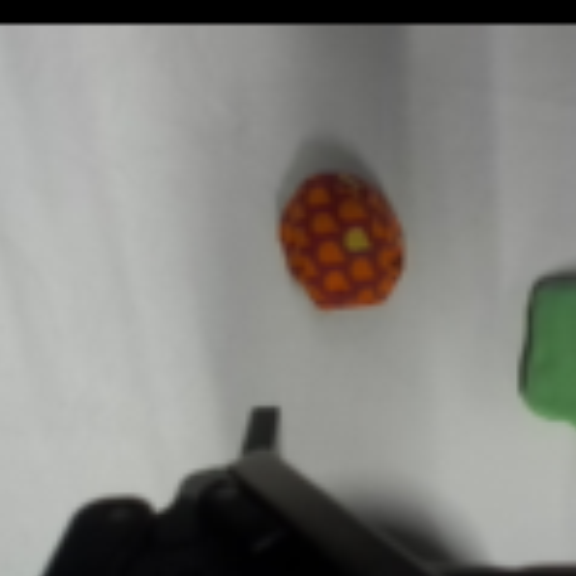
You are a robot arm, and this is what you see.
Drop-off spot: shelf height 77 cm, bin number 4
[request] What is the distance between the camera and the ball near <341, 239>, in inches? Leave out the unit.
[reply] 10.8
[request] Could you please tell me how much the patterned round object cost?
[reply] I can't tell its price from a photo.
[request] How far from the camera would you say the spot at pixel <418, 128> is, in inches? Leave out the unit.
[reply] 12.4
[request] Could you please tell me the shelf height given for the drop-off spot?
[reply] The shelf height given is 77 cm.
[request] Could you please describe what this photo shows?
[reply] A rounded object with an orange and dark red pattern and one yellowish patch sits on a pale, cloth-like surface. Part of a green object with rounded corners is visible at the right edge. The dark gripper reaches in from the bottom of the view.
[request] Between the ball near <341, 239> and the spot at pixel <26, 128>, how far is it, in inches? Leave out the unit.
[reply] 7.1
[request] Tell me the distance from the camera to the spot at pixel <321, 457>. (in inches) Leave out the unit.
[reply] 13.9
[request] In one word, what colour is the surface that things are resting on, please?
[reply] White
